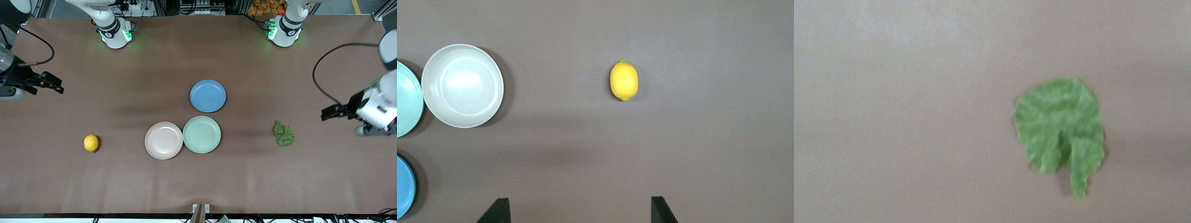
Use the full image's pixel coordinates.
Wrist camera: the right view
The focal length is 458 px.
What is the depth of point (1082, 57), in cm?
53.6
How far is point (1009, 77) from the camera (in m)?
0.537
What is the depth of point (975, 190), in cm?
55.8
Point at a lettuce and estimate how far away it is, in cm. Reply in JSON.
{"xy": [1061, 131], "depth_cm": 54.2}
